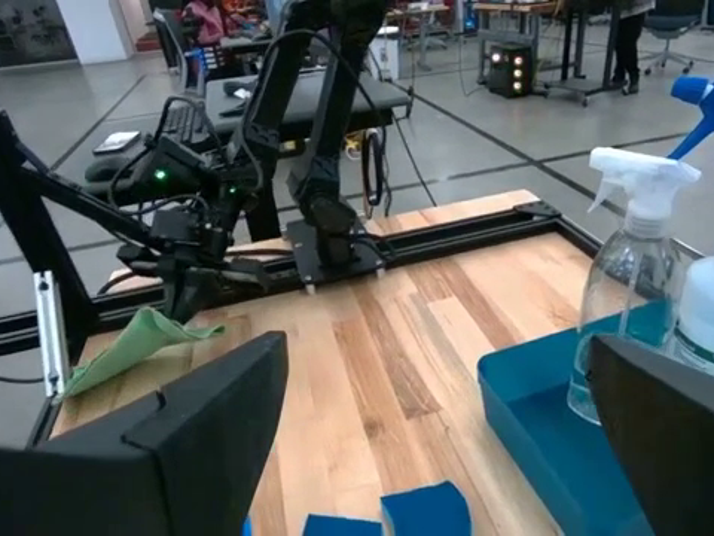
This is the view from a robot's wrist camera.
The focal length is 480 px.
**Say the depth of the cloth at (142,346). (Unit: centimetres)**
About 59.6 cm from the camera.

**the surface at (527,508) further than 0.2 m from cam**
Yes

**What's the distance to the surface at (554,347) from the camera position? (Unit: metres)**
0.477 m or so.

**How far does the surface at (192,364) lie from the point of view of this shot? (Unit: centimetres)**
It's 61.7 cm away.

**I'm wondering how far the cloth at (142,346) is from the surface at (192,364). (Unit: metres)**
roughly 0.062 m

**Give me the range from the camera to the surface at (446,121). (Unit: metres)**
Its depth is about 4.453 m.

